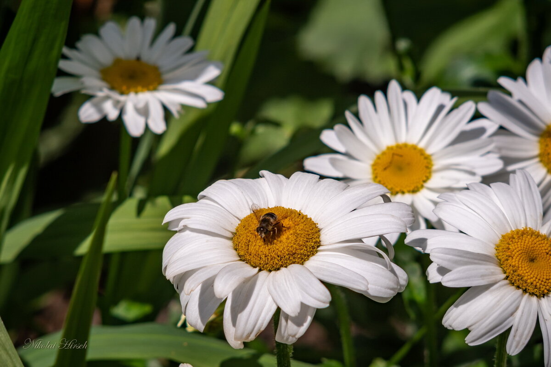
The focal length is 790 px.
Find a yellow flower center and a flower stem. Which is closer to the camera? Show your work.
Yellow flower center: at (276, 238), depth ≈ 24.6 cm
Flower stem: at (124, 162), depth ≈ 32.4 cm
Comparison: 24.6 < 32.4
Answer: yellow flower center
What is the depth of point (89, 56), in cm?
34.0
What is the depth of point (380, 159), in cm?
31.3
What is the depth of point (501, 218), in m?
0.259
